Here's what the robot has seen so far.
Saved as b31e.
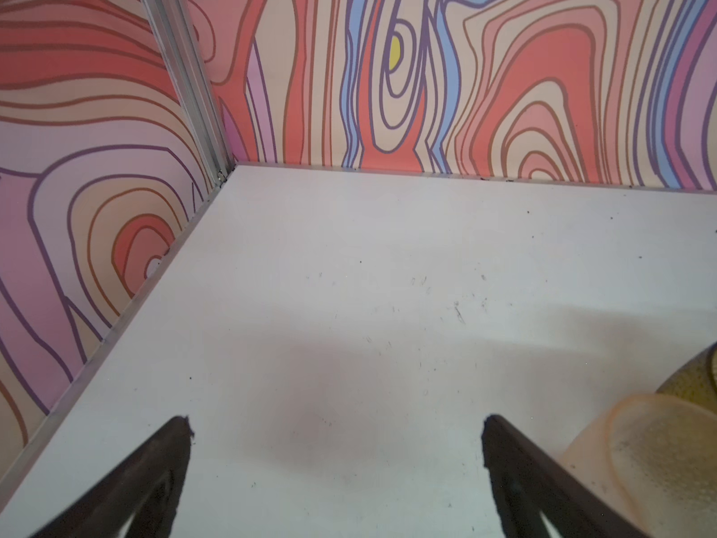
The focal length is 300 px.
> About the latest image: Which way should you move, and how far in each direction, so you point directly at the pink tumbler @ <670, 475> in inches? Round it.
right: 7 / down: 3
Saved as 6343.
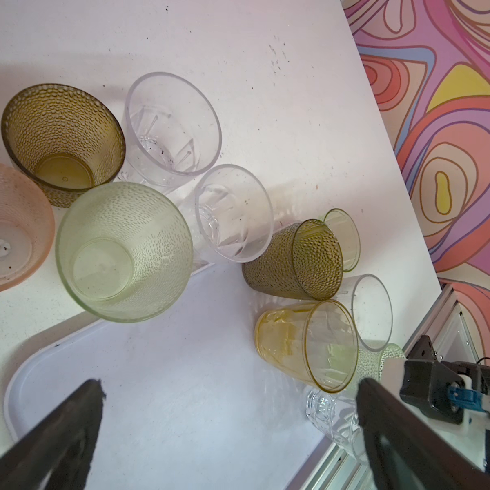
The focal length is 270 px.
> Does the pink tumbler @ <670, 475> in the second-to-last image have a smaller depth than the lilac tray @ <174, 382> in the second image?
yes
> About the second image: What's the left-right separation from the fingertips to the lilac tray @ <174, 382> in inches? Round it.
left: 2
